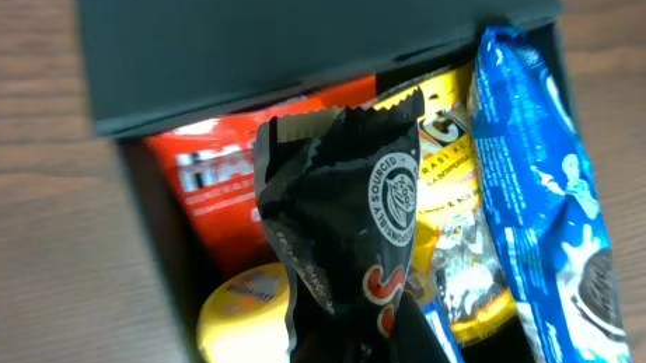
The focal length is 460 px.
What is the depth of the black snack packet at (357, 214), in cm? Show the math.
True span ≈ 2.6 cm
Opposite edges: (260, 208), (415, 218)
Span in pixels = √((415 - 260)² + (218 - 208)²) = 155 px
Distance from the camera = focal length × true span / span in pixels = 460 × 2.6 / 155 = 7.7 cm
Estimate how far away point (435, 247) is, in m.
0.24
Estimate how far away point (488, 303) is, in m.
0.23
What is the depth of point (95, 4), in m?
0.18
